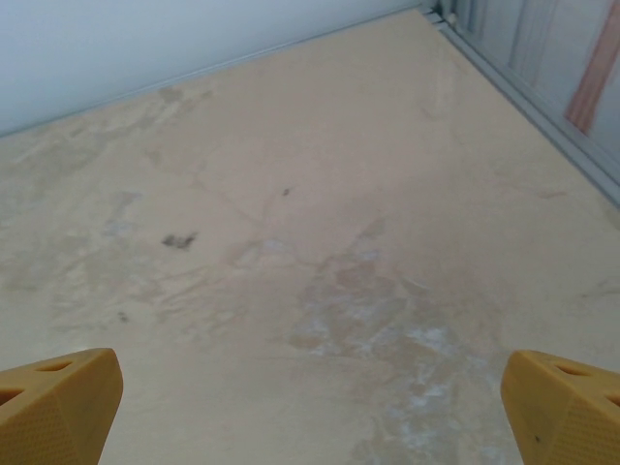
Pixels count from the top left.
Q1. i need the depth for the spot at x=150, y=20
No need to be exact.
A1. 52 cm.

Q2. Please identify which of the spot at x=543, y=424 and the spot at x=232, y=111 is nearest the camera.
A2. The spot at x=543, y=424.

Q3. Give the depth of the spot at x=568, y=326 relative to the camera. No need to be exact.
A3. 22 cm.

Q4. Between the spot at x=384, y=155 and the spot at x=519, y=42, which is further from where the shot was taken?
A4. The spot at x=519, y=42.

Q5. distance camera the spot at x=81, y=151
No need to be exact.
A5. 44 cm.

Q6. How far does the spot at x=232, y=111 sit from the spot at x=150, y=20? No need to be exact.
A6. 23 cm.

